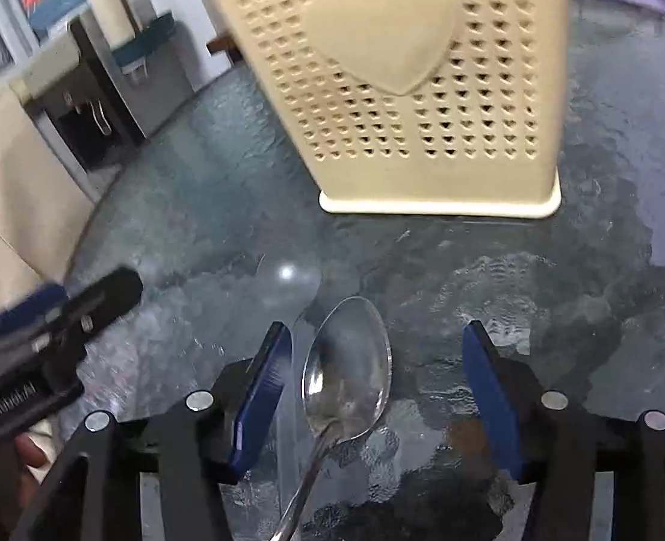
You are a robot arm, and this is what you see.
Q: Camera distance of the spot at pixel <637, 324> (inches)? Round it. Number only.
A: 4
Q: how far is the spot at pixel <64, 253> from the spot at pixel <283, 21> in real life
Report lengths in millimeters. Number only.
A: 1132
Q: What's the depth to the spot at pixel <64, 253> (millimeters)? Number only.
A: 915
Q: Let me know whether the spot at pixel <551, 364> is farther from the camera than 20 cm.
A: No
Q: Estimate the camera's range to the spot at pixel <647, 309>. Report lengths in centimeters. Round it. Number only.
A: 11
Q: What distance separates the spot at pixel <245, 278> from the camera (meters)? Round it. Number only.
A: 0.21
